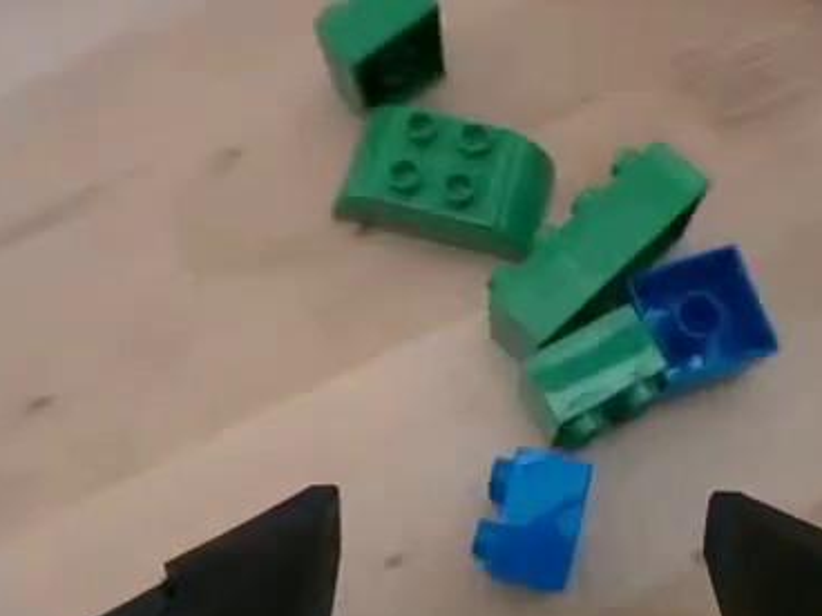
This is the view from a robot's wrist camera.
| measured depth of the small blue studded plastic brick seen at (534, 518) | 7 inches |
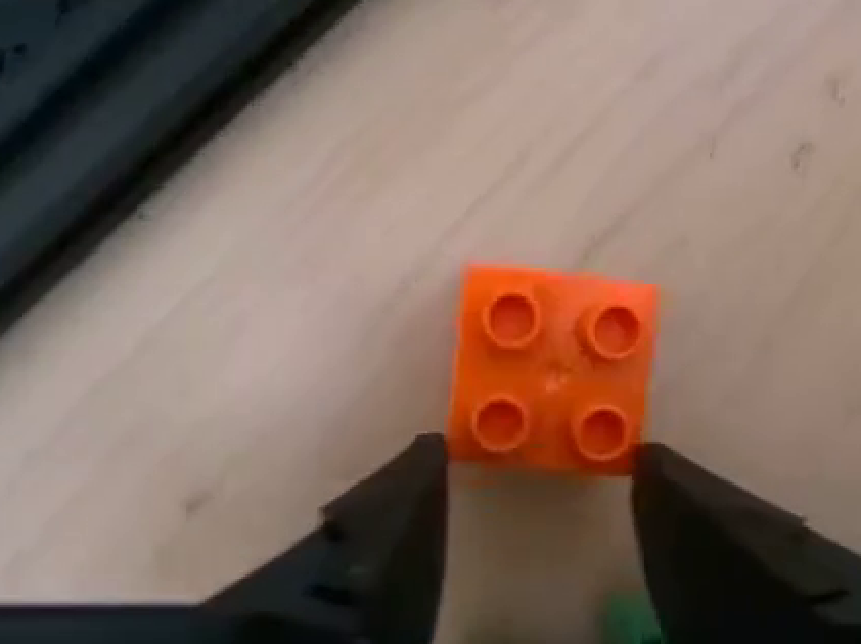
| measured depth of the black frame rail seen at (11, 174) | 4 inches |
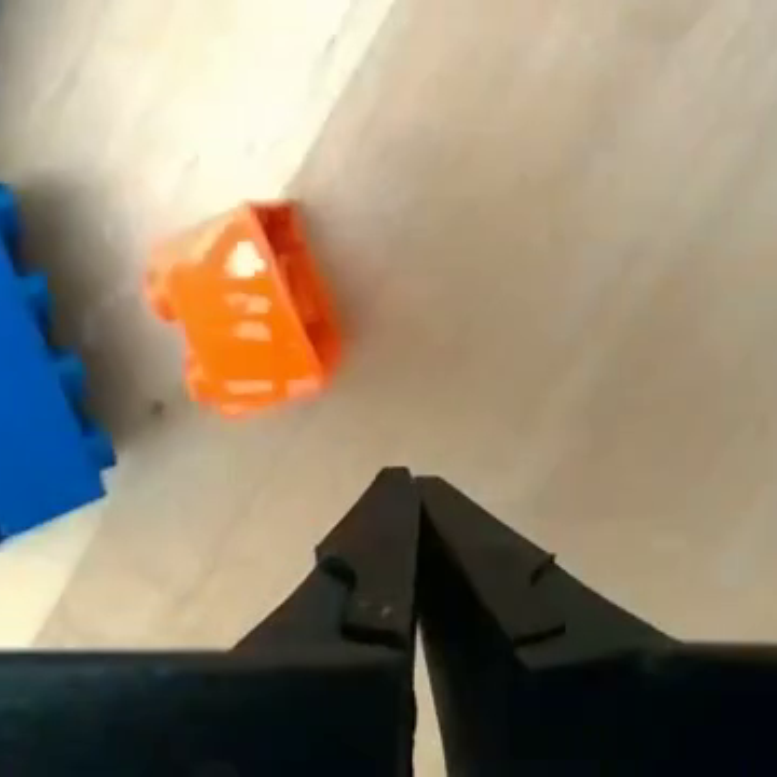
| measured depth of the orange block seen at (244, 303) | 5 inches |
